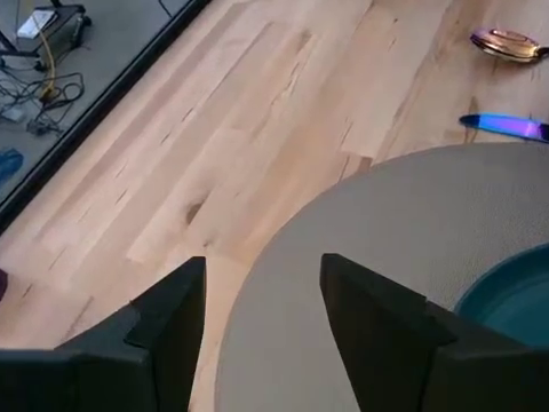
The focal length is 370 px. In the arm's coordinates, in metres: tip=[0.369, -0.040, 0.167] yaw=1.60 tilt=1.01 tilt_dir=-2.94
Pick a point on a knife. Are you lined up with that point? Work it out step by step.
Knife: at (528, 129)
Going straight down, the gripper lands at: (317, 388)
Gap right in the picture ≈ 0.197 m
Gap up in the picture ≈ 0.181 m
Picture right, in the arm's axes = (cos(yaw), sin(yaw)) = (cos(1.60), sin(1.60)) = (-0.029, 1.000)
Picture up, in the arm's axes = (-sin(yaw), cos(yaw)) = (-1.000, -0.029)
Move = gap right × picture right + gap up × picture up = 0.197 × (-0.029, 1.000) + 0.181 × (-1.000, -0.029) = (-0.187, 0.192) m
Target = tip + move = (0.369, -0.040) + (-0.187, 0.192) = (0.182, 0.152) m
Length of the move = √((-0.187)² + 0.192²) = 0.268 m
Lined up (within 0.02 m)? 0.268 ≥ 0.02, so no
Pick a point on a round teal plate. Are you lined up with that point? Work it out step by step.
Round teal plate: at (528, 299)
Going straight down, the gripper lands at: (317, 388)
Gap right in the picture ≈ 0.132 m
Gap up in the picture ≈ 0.036 m
Picture right, in the arm's axes = (cos(yaw), sin(yaw)) = (cos(1.60), sin(1.60)) = (-0.029, 1.000)
Picture up, in the arm's axes = (-sin(yaw), cos(yaw)) = (-1.000, -0.029)
Move = gap right × picture right + gap up × picture up = 0.132 × (-0.029, 1.000) + 0.036 × (-1.000, -0.029) = (-0.040, 0.131) m
Target = tip + move = (0.369, -0.040) + (-0.040, 0.131) = (0.329, 0.091) m
Length of the move = √((-0.040)² + 0.131²) = 0.137 m
Lined up (within 0.02 m)? 0.137 ≥ 0.02, so no
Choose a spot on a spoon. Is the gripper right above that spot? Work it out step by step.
Spoon: at (508, 45)
Going straight down, the gripper lands at: (317, 388)
Gap right in the picture ≈ 0.217 m
Gap up in the picture ≈ 0.279 m
Picture right, in the arm's axes = (cos(yaw), sin(yaw)) = (cos(1.60), sin(1.60)) = (-0.029, 1.000)
Picture up, in the arm's axes = (-sin(yaw), cos(yaw)) = (-1.000, -0.029)
Move = gap right × picture right + gap up × picture up = 0.217 × (-0.029, 1.000) + 0.279 × (-1.000, -0.029) = (-0.285, 0.209) m
Target = tip + move = (0.369, -0.040) + (-0.285, 0.209) = (0.084, 0.169) m
Length of the move = √((-0.285)² + 0.209²) = 0.353 m
Lined up (within 0.02 m)? 0.353 ≥ 0.02, so no
